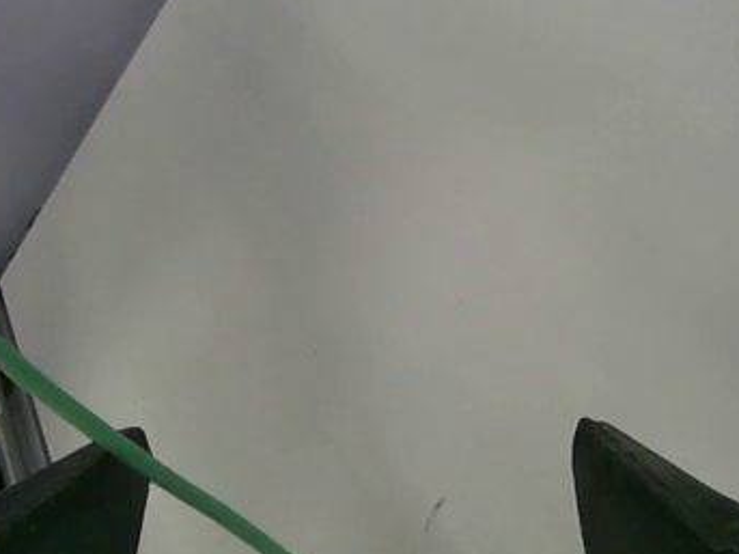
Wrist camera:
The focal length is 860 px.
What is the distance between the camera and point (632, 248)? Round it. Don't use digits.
twenty-seven centimetres
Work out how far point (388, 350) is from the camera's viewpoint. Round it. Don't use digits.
thirty-four centimetres
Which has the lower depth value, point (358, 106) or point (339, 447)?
point (339, 447)
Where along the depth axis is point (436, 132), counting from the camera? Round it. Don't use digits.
thirty-six centimetres
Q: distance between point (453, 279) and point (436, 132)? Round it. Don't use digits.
seven centimetres
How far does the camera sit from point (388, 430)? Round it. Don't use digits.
thirty-two centimetres
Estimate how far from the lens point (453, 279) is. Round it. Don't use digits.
thirty-two centimetres
